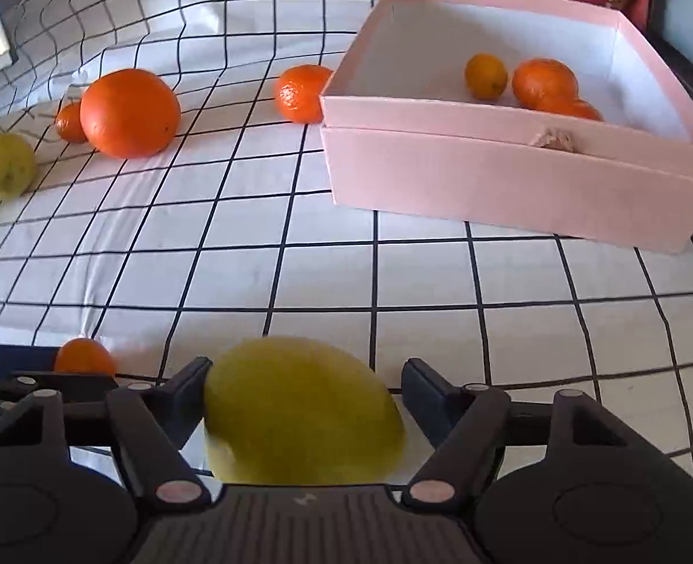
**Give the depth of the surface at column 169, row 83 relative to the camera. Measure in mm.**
Approximately 366 millimetres

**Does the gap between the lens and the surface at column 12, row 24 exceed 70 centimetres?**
Nope

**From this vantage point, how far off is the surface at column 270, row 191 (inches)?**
Approximately 9.7 inches

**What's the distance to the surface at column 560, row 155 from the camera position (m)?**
Approximately 0.166 metres

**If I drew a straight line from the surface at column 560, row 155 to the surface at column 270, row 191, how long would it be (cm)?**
Approximately 16.1 centimetres

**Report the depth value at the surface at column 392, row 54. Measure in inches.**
Approximately 11.1 inches

